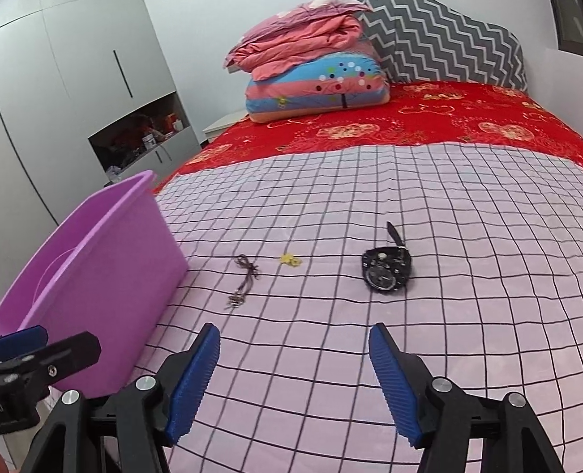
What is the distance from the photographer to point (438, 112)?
90.5cm

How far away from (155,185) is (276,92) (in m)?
1.403

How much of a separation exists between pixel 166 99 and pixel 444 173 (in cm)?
250.6

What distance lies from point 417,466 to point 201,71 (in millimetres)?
2598

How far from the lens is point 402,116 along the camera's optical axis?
0.930 meters

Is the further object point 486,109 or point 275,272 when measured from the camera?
point 486,109

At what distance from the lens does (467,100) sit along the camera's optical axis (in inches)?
39.90

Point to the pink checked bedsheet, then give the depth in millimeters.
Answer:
(472,318), 260 millimeters

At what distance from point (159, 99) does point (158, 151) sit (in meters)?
0.494

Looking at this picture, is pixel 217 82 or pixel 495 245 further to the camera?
pixel 217 82

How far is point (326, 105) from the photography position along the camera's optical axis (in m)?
1.091

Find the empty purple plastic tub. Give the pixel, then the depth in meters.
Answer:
[82,282], 0.254 meters

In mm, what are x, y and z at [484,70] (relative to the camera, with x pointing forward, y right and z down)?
(1147, 1163, -1070)

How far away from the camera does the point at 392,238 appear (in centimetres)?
41.1

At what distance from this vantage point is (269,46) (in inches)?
39.48

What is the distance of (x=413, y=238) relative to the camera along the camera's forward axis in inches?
15.58

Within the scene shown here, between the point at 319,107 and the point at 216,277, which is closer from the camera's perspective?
the point at 216,277

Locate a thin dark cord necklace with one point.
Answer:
(244, 285)

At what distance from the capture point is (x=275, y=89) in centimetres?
108.0

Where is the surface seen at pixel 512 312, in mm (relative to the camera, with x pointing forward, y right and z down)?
(246, 269, 84)
